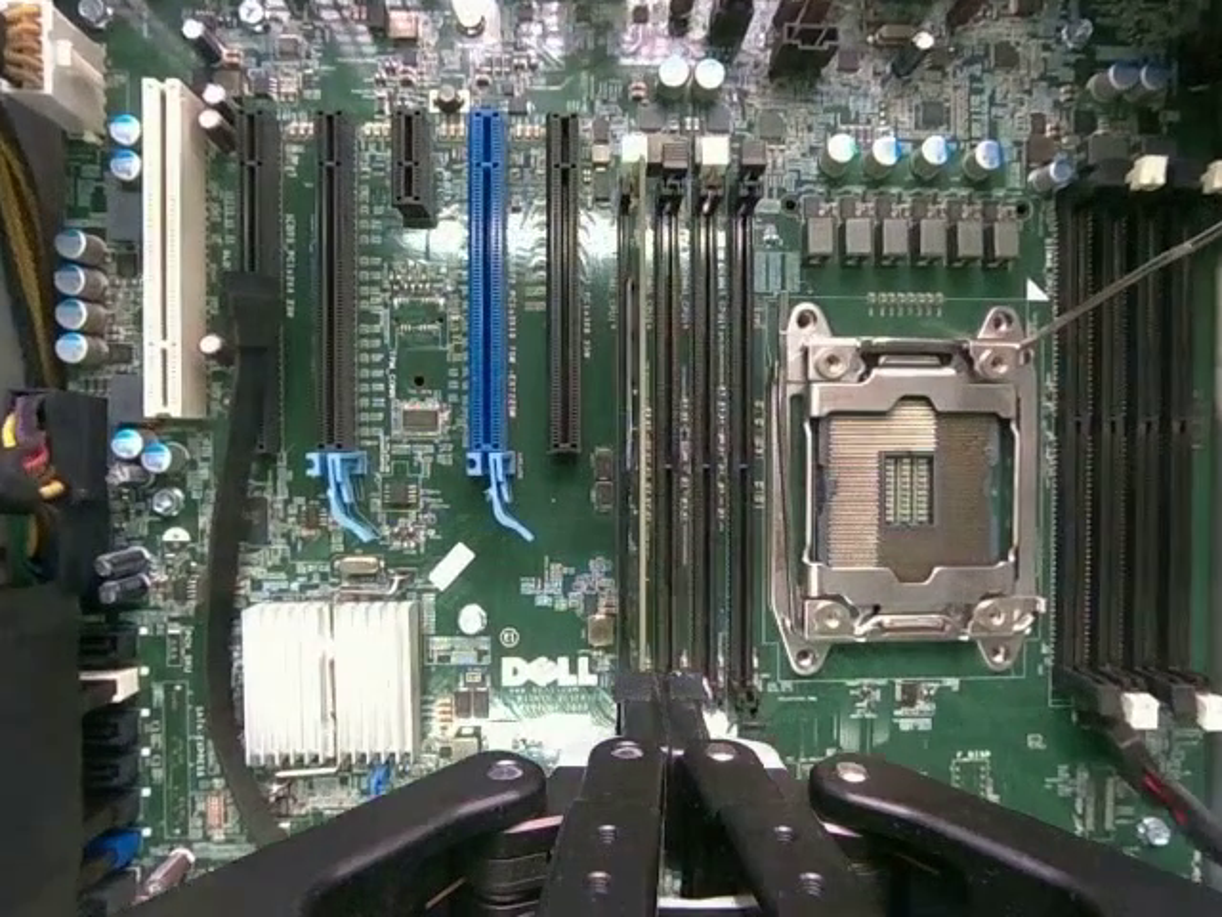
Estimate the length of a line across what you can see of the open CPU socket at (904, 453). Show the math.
Real span ≈ 8.4 cm
Endpoints: (902, 339), (908, 640)
Span in pixels = √((908 − 902)² + (640 − 339)²) = 301 px
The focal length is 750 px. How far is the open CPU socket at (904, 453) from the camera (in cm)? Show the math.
Distance = focal length × real span ÷ span in pixels = 750 × 8.4 ÷ 301 = 20.9 cm
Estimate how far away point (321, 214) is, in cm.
19.9
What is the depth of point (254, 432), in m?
0.195
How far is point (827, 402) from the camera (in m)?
0.206
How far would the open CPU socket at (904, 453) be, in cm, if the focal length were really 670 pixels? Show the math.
Distance = focal length × real span ÷ span in pixels = 670 × 8.4 ÷ 301 = 18.7 cm
